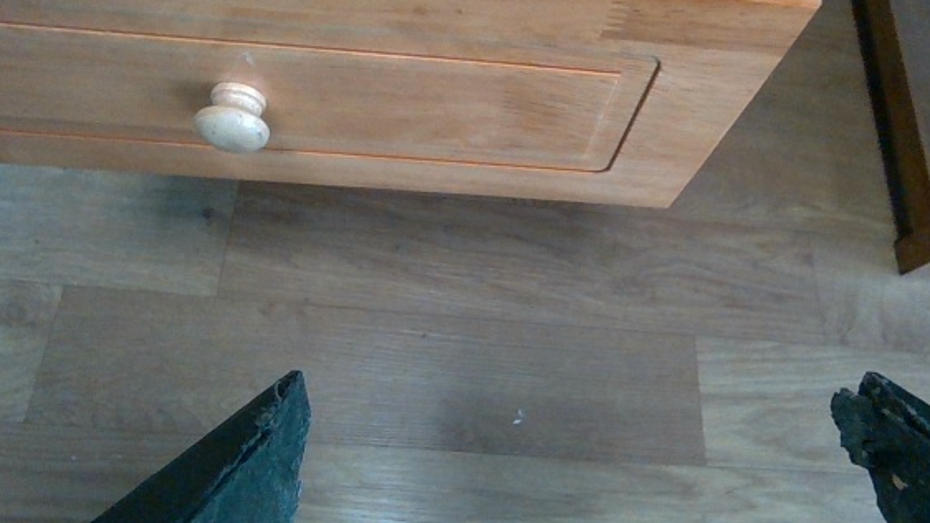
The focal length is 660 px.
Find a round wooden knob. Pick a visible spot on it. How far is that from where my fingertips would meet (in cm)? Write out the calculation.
Where the fingertips would meet: at (568, 389), depth ~ 10.0 cm
Round wooden knob: at (234, 126), depth ~ 22.5 cm
Ahead = object depth - fingertip depth = 22.5 - 10.0 = 12.5 cm
Right of the fingertips ~ -10.5 cm
Down from the fingertips ~ -6.2 cm
Total distance = sqrt(ahead**2 + right**2 + down**2) = sqrt(12.5**2 + (-10.5)**2 + (-6.2)**2) = 17.5 cm
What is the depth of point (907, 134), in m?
0.628
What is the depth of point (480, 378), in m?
0.540
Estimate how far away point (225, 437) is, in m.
0.081
